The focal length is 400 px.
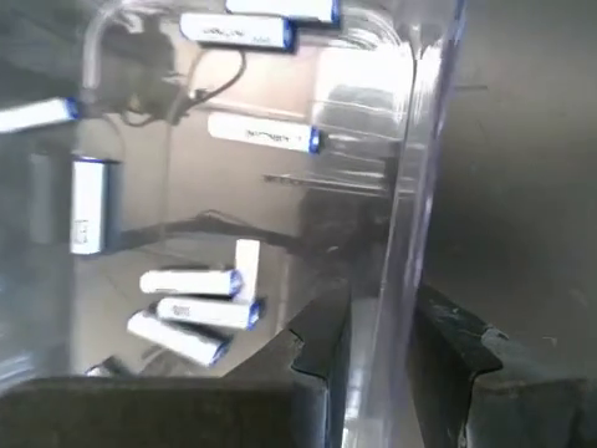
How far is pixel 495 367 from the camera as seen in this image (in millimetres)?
59

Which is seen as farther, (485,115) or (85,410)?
(485,115)

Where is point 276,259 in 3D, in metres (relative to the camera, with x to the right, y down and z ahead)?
(-0.009, 0.016, 0.183)

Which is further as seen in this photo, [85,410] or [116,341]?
[116,341]

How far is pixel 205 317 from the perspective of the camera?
0.617 ft

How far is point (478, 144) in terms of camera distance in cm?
15.4

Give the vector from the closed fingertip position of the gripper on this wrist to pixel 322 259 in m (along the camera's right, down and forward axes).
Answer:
(-0.008, -0.003, 0.069)

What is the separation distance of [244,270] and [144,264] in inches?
2.08

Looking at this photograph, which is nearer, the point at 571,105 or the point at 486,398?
the point at 486,398

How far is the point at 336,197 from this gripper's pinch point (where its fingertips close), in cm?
7.0

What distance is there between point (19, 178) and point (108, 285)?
0.07m

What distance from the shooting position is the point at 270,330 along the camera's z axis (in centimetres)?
18.8

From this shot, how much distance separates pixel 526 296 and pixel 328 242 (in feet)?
0.28

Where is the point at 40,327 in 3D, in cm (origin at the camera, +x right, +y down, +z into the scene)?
(-14.0, 5.7, 23.0)

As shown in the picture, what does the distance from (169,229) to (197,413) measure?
168 millimetres

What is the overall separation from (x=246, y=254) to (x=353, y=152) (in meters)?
0.07

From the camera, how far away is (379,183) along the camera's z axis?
0.541ft

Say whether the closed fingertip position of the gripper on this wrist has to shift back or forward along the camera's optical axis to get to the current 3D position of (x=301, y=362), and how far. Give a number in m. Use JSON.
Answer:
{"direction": "back", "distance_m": 0.044}

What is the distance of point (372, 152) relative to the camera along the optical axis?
6.46 inches

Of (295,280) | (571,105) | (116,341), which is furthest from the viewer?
(116,341)

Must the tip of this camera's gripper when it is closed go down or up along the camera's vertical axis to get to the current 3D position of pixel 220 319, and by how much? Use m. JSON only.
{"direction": "down", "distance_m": 0.024}

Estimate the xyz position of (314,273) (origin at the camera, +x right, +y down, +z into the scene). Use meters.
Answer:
(0.007, 0.022, 0.179)

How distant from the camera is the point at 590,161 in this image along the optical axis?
14.3 centimetres

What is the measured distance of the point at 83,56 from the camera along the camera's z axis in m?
0.20

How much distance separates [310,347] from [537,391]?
0.04m

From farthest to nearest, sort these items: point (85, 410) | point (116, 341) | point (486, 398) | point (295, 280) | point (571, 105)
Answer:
point (116, 341)
point (295, 280)
point (571, 105)
point (486, 398)
point (85, 410)

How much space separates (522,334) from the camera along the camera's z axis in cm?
15.7
